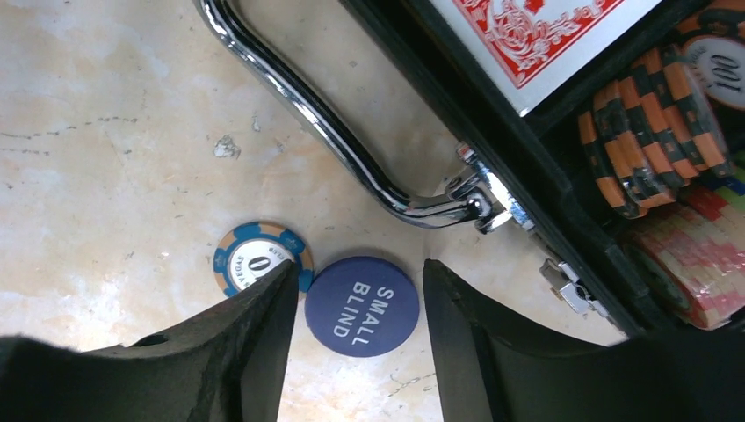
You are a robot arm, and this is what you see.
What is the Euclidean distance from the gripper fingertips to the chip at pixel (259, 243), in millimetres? Around 41 millimetres, I'd say.
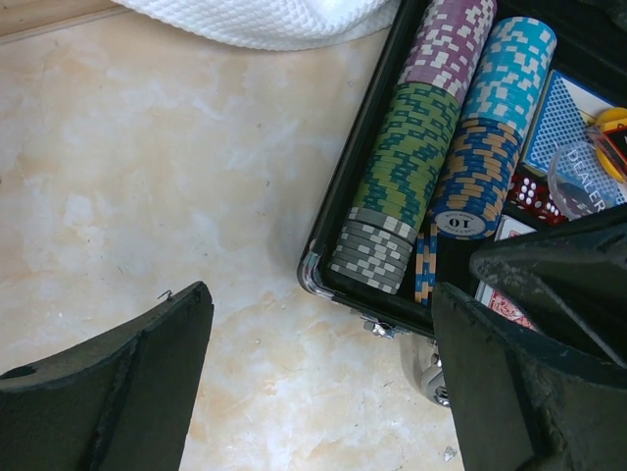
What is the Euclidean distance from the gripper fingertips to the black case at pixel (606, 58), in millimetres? Around 241 millimetres, I'd say.
